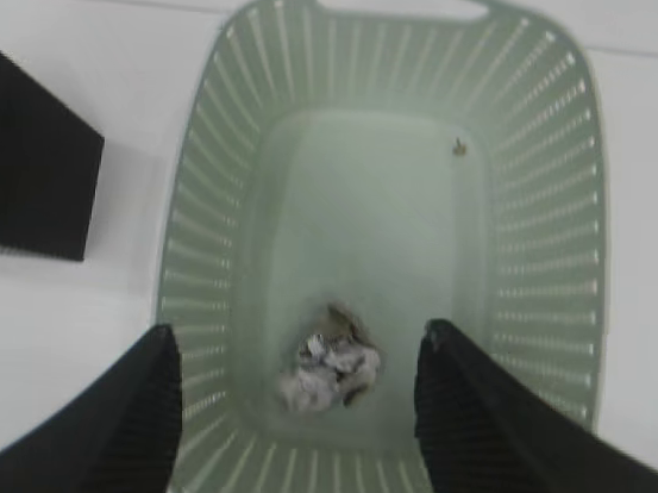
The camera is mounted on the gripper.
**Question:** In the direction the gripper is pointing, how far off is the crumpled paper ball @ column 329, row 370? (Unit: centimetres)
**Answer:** ~12.6cm.

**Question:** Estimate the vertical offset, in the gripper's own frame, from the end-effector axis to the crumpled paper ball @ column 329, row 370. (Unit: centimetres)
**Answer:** Down 11.1cm.

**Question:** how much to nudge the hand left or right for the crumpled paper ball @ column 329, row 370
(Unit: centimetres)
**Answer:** Right 1.8cm.

